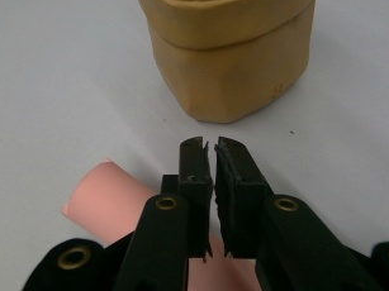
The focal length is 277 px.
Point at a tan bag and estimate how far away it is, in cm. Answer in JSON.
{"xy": [227, 57], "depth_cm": 11.1}
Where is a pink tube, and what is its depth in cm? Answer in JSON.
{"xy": [104, 199], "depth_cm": 11.0}
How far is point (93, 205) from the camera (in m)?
0.11
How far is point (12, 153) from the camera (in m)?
0.17
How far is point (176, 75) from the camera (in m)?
0.13
